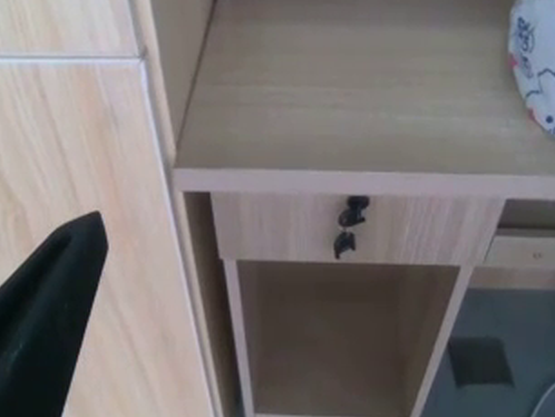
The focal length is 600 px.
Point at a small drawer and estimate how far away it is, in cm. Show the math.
Location: (272, 227)
Opposite edges: (216, 225), (491, 232)
Apparent size = sqrt((491 - 216)^2 + (232 - 225)^2) = 275 px
Physical size: about 28.9 cm
Distance from the camera = focal length * physical size / apparent size = 600 * 28.9 / 275 = 63.1 cm
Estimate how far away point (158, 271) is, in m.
0.671
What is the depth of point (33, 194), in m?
0.589
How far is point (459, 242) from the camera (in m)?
0.640
